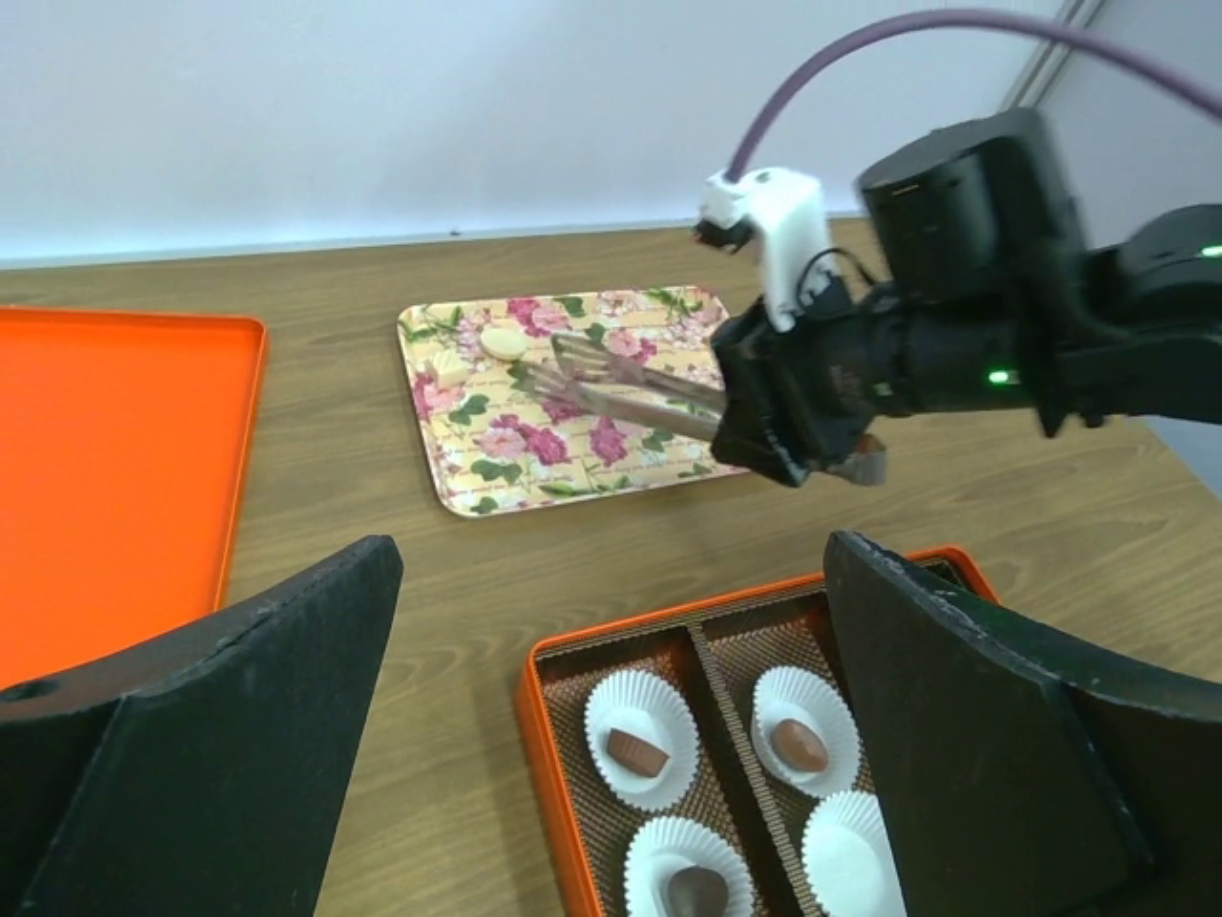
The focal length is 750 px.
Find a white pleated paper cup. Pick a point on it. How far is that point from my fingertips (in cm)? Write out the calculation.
Where the fingertips would meet: at (608, 553), depth ≈ 14.9 cm
White pleated paper cup: at (638, 705), depth ≈ 44.7 cm
Ahead = object depth - fingertip depth = 44.7 - 14.9 = 29.8 cm
Right of the fingertips ≈ 1.5 cm
Down from the fingertips ≈ 12.7 cm
Distance = √(ahead² + right² + down²) = √(29.8² + 1.5² + 12.7²) = 32.4 cm
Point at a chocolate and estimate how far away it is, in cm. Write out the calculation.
Pixel: (795, 744)
Edge pixels: (777, 725), (822, 770)
Apparent size = √((822 - 777)² + (770 - 725)²) = 64 px
True size ≈ 3.6 cm
Depth = focal length · true size / apparent size = 750 · 3.6 / 64 = 42.2 cm
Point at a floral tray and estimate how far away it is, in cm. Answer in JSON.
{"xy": [506, 453], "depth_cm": 55.7}
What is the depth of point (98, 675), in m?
0.082
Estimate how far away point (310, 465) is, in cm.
51.7
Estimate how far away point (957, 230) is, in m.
0.289
